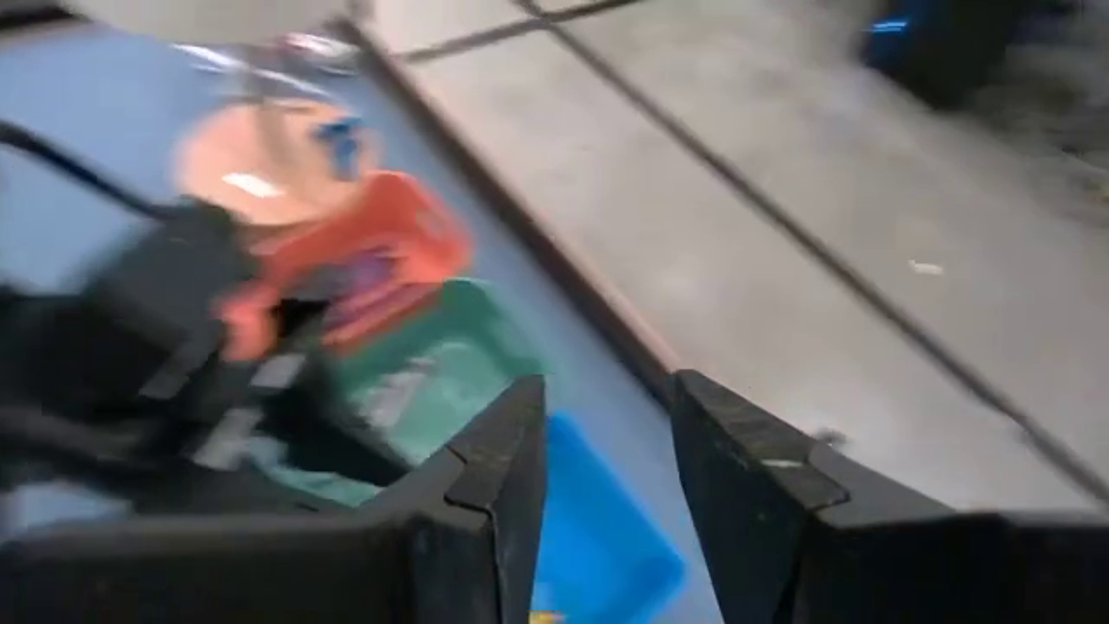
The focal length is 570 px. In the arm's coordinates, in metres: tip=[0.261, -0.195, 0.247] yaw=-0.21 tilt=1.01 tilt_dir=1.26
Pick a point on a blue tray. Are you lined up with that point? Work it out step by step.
Blue tray: at (610, 572)
Spot straight below the gripper: (500, 613)
Gap right in the picture ≈ 0.063 m
Gap up in the picture ≈ 0.022 m
Picture right, in the arm's axes = (cos(yaw), sin(yaw)) = (cos(-0.21), sin(-0.21)) = (0.978, -0.208)
Picture up, in the arm's axes = (-sin(yaw), cos(yaw)) = (0.208, 0.978)
Move = gap right · picture right + gap up · picture up = 0.063 · (0.978, -0.208) + 0.022 · (0.208, 0.978) = (0.066, 0.008) m
New position = tip + move = (0.261, -0.195) + (0.066, 0.008) = (0.327, -0.187) m
Length of the move = √(0.066² + 0.008²) = 0.066 m
Lined up (within 0.02 m)? 0.066 ≥ 0.02, so no
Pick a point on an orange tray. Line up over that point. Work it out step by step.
Orange tray: at (399, 240)
Spot straight below the gripper: (500, 613)
Gap right in the picture ≈ -0.092 m
Gap up in the picture ≈ 0.249 m
Picture right, in the arm's axes = (cos(yaw), sin(yaw)) = (cos(-0.21), sin(-0.21)) = (0.978, -0.208)
Picture up, in the arm's axes = (-sin(yaw), cos(yaw)) = (0.208, 0.978)
Move = gap right · picture right + gap up · picture up = -0.092 · (0.978, -0.208) + 0.249 · (0.208, 0.978) = (-0.038, 0.263) m
New position = tip + move = (0.261, -0.195) + (-0.038, 0.263) = (0.223, 0.068) m
Length of the move = √((-0.038)² + 0.263²) = 0.266 m
Lined up already (within 0.02 m)? 0.266 ≥ 0.02, so no
